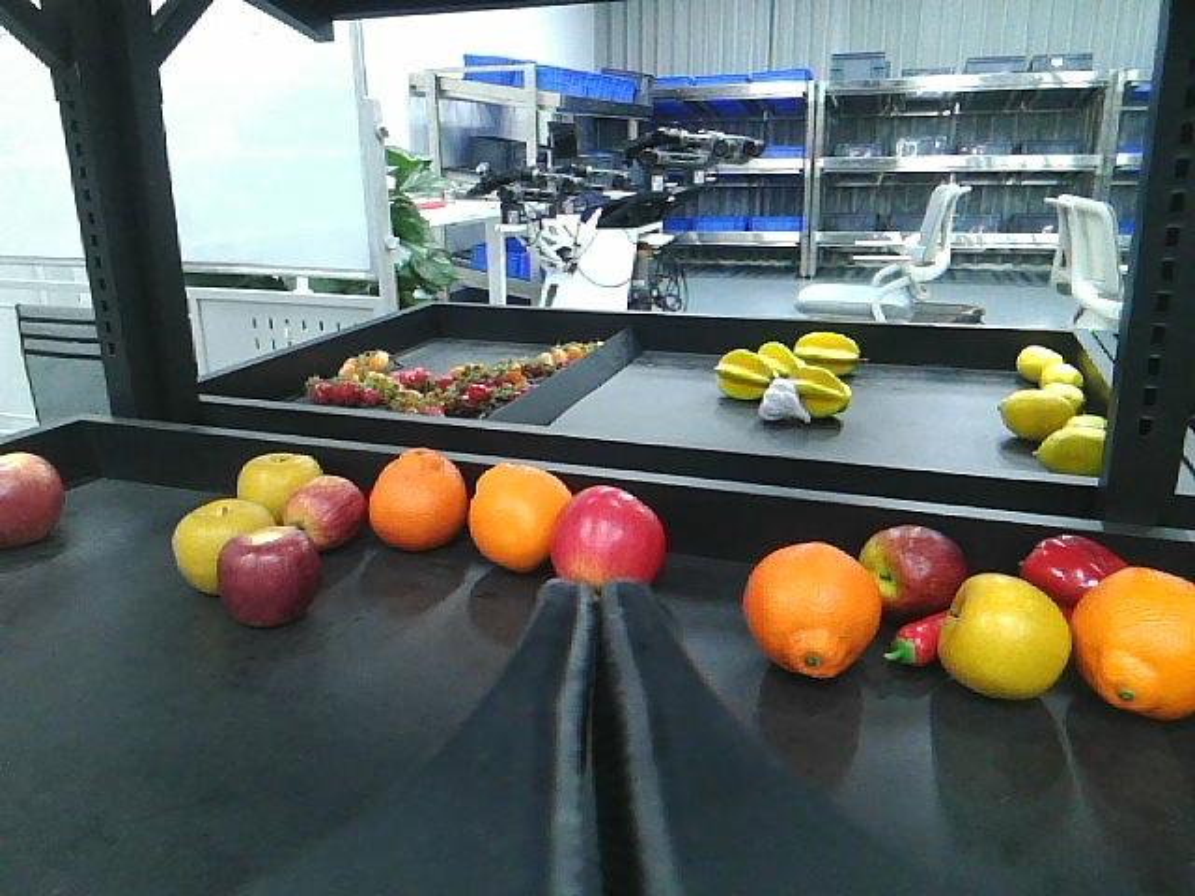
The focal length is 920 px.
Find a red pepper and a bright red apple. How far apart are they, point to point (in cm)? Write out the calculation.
Red pepper: at (915, 644), depth ≈ 66.1 cm
Bright red apple: at (607, 536), depth ≈ 73.5 cm
Offset in the image plane ≈ 22.8 cm
Depth offset = 73.5 − 66.1 = 7.4 cm
Total distance = √(offset in the image plane² + depth offset²) = √(22.8² + 7.4²) = 24.0 cm
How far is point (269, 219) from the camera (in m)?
1.74
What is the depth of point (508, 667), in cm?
9.1
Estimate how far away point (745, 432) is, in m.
1.21
